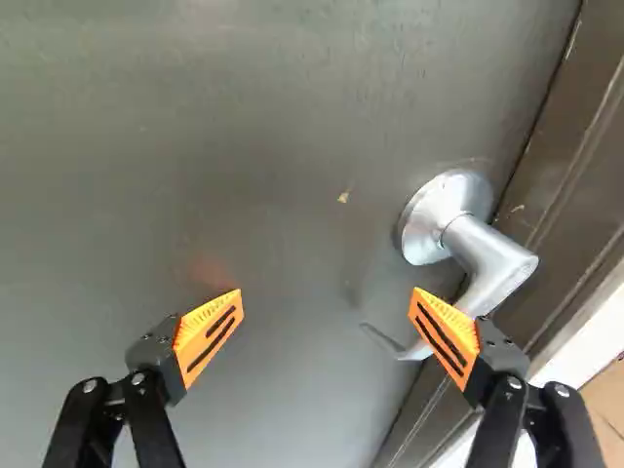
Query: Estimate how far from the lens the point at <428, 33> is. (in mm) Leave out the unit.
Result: 118
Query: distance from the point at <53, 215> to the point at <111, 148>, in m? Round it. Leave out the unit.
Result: 0.05
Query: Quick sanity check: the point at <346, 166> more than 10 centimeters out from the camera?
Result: Yes
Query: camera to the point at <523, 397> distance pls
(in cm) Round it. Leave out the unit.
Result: 10
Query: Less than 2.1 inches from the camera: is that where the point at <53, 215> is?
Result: No
